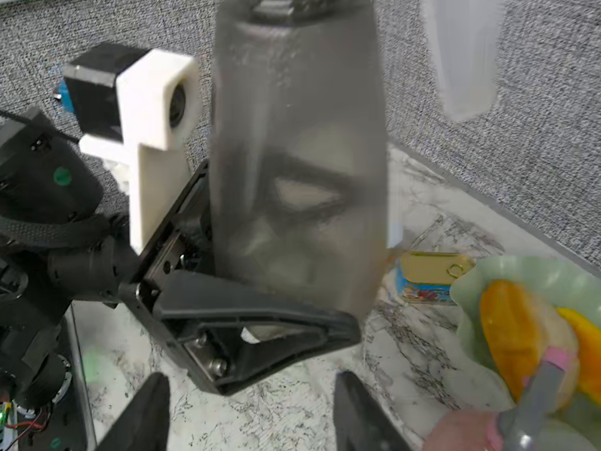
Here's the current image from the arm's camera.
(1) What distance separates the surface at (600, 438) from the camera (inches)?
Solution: 16.8
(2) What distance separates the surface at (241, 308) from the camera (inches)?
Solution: 5.6
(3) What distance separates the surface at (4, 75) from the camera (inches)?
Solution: 18.6
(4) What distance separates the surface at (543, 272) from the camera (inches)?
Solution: 21.4
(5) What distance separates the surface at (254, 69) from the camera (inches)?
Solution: 4.0
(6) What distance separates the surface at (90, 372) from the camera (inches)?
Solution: 18.8
